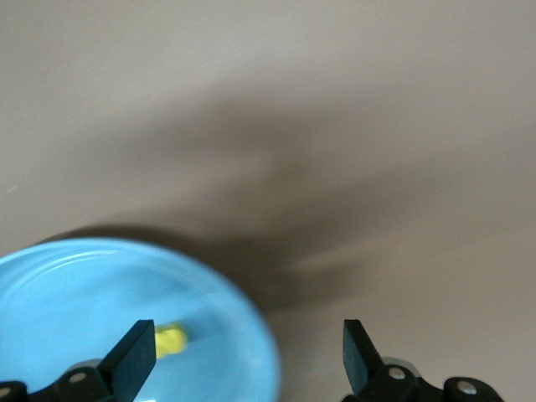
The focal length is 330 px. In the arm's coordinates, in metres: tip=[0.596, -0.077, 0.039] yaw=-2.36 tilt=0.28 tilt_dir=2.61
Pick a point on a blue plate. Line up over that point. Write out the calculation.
Blue plate: pixel (73, 295)
Going straight down, the gripper lands at: (248, 276)
Error right in the picture ≈ -0.106 m
Error up in the picture ≈ -0.002 m
Picture right, in the arm's axes = (cos(yaw), sin(yaw)) = (cos(-2.36), sin(-2.36)) = (-0.710, -0.704)
Picture up, in the arm's axes = (-sin(yaw), cos(yaw)) = (0.704, -0.710)
Move = error right × picture right + error up × picture up = -0.106 × (-0.710, -0.704) + (-0.002) × (0.704, -0.710) = (0.074, 0.076) m
New position = tip + move = (0.596, -0.077) + (0.074, 0.076) = (0.670, -0.001) m
Distance to move = √(0.074² + 0.076²) = 0.106 m
Already lined up (within 0.02 m)? 0.106 ≥ 0.02, so no
